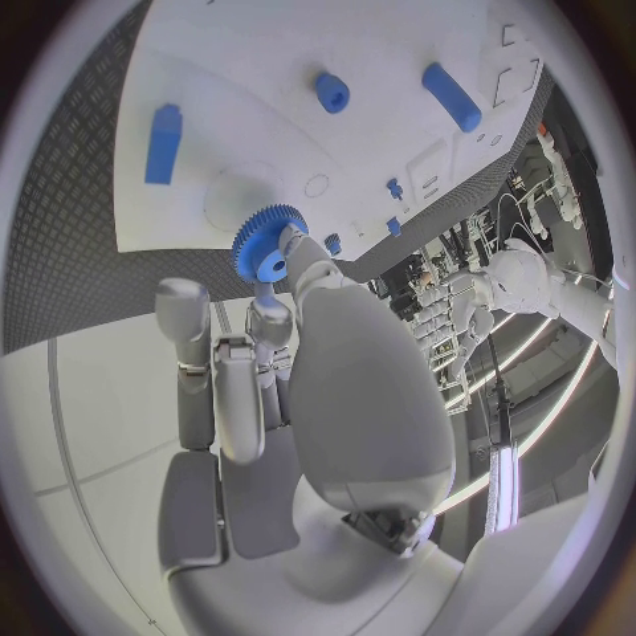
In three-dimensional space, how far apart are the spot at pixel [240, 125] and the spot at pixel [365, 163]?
112mm.
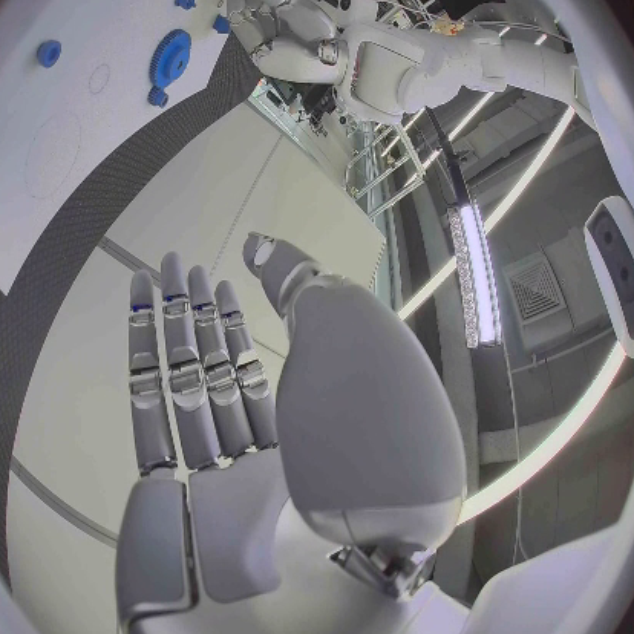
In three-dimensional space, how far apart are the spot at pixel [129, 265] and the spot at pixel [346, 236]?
1535mm.
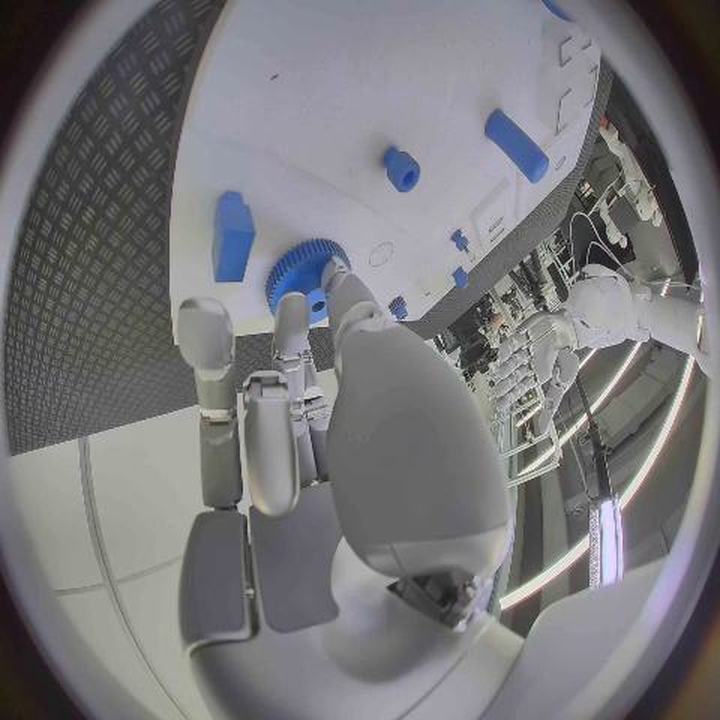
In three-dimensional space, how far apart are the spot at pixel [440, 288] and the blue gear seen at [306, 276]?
269mm.
